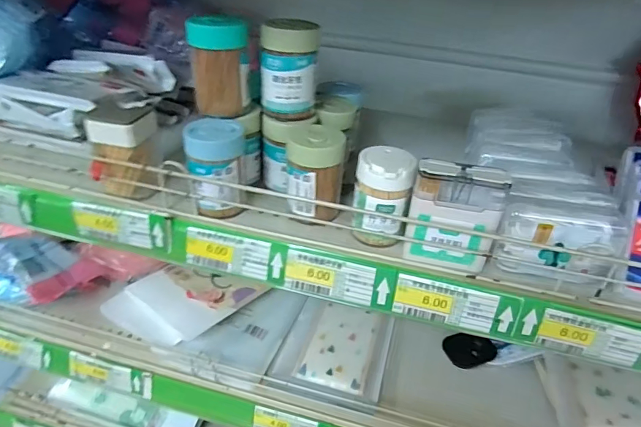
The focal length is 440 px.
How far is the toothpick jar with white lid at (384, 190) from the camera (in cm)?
38.1
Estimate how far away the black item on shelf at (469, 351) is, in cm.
61.1
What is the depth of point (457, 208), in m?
0.339
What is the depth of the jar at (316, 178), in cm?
40.0
